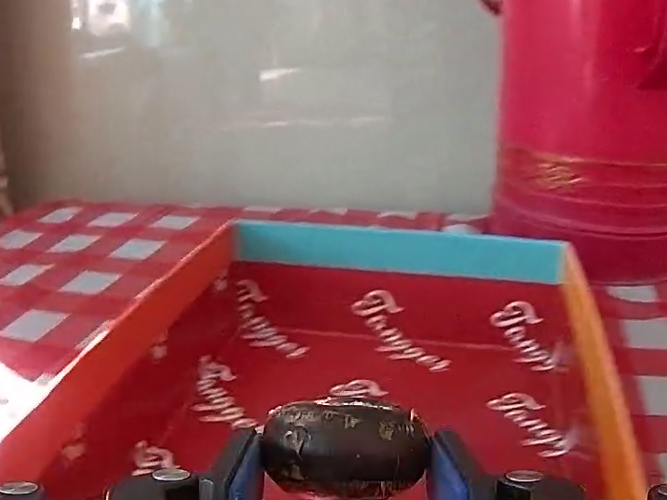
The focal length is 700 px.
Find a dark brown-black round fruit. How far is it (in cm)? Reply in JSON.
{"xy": [345, 448], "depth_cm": 13.0}
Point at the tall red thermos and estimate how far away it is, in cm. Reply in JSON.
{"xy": [589, 27], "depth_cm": 36.8}
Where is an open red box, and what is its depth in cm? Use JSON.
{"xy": [423, 330], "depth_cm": 34.0}
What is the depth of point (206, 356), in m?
0.313
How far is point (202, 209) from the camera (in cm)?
56.4
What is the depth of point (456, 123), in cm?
55.3
